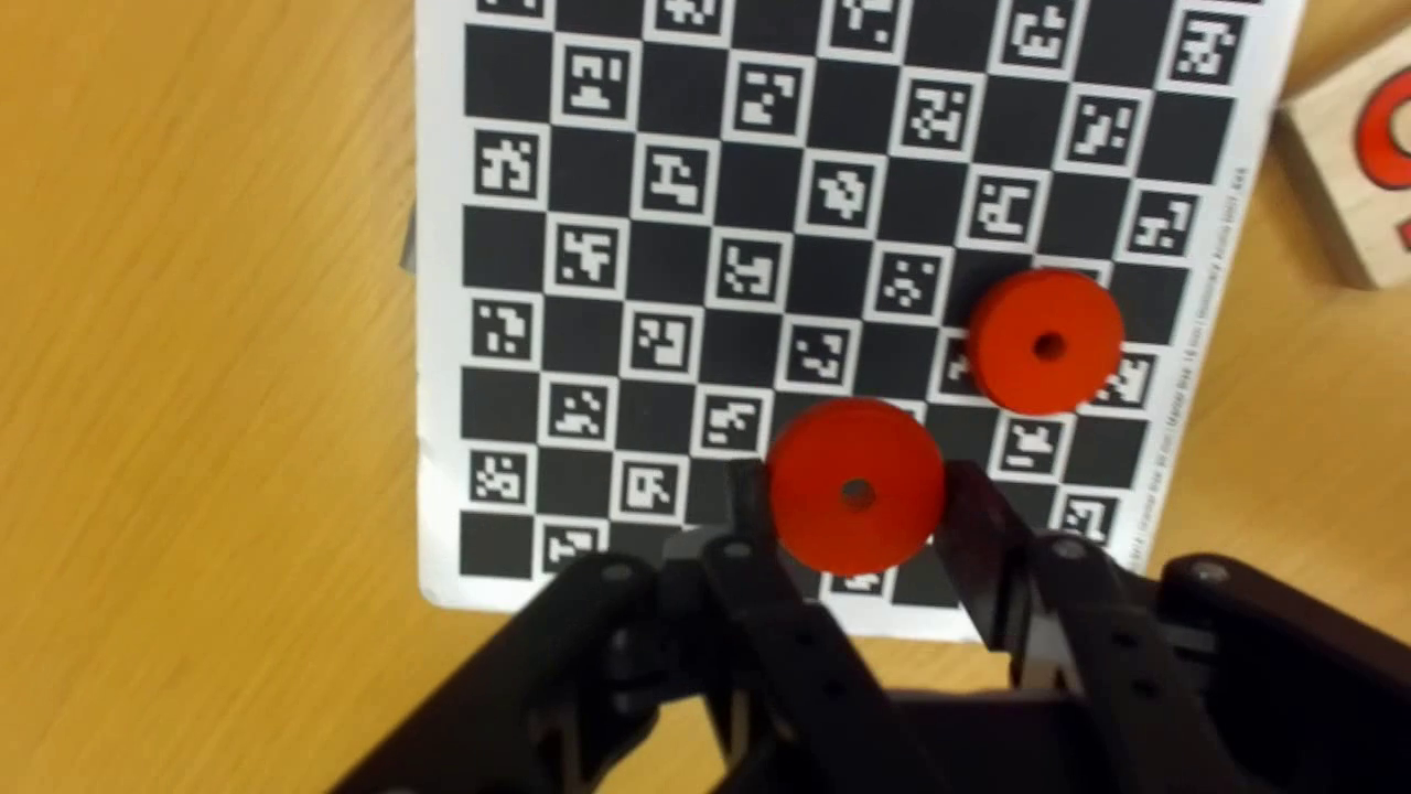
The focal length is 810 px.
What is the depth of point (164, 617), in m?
0.255
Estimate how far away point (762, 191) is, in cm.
19.5
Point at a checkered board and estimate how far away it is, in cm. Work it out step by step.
Position in the image: (742, 183)
Edges: (419, 304), (1216, 304)
Span in the image = 1216 − 419 = 797 px
True span ≈ 20.0 cm
Depth = focal length × true span / span in the image = 810 × 20.0 / 797 = 20.3 cm
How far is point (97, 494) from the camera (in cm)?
24.4
